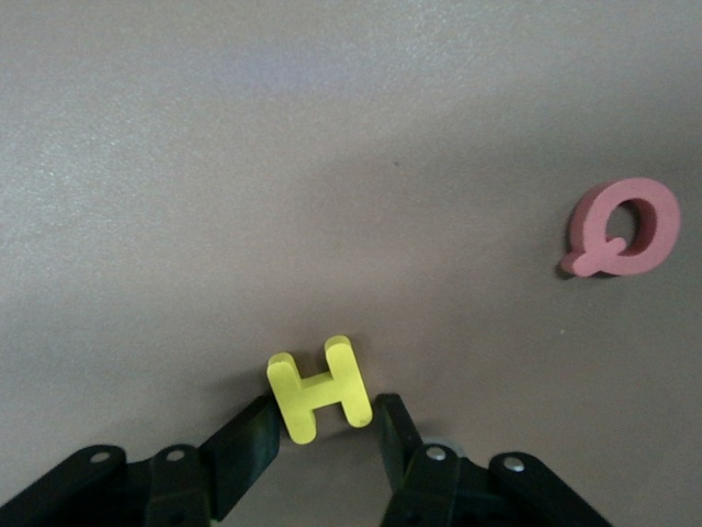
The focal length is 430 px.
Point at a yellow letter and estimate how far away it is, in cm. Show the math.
Position in the image: (340, 384)
Opposite edges: (277, 403), (360, 378)
Apparent span = sqrt((360 - 277)**2 + (403 - 378)**2) = 87 px
Physical span ~ 2.8 cm
Distance = focal length * physical span / apparent span = 430 * 2.8 / 87 = 13.8 cm
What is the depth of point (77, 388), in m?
0.142
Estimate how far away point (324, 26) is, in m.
0.123
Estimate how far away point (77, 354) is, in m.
0.139
